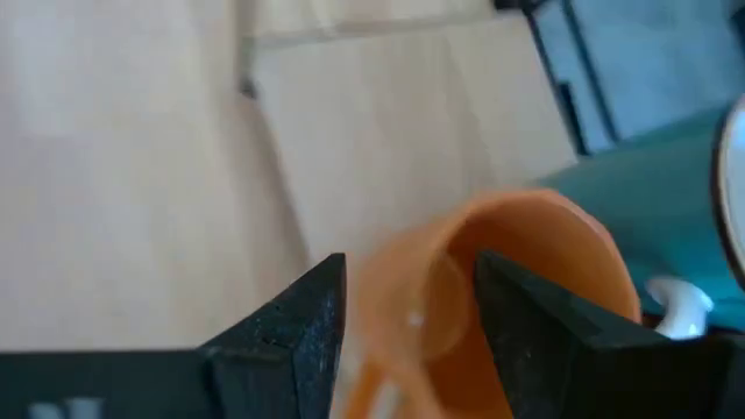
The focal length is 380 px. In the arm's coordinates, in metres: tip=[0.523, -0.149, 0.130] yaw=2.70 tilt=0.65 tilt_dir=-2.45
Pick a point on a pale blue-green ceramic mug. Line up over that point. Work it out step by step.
Pale blue-green ceramic mug: at (660, 187)
Where the gripper would land: (324, 285)
Error right in the image ≈ 0.097 m
Error up in the image ≈ 0.033 m
Image right, in the arm's axes = (cos(yaw), sin(yaw)) = (cos(2.70), sin(2.70)) = (-0.904, 0.427)
Image up, in the arm's axes = (-sin(yaw), cos(yaw)) = (-0.427, -0.904)
Move = error right × image right + error up × image up = 0.097 × (-0.904, 0.427) + 0.033 × (-0.427, -0.904) = (-0.102, 0.012) m
Goal = tip + move = (0.523, -0.149) + (-0.102, 0.012) = (0.421, -0.137) m
Length of the move = √((-0.102)² + 0.012²) = 0.103 m
Lined up before the move (within 0.02 m)? 0.103 ≥ 0.02, so no
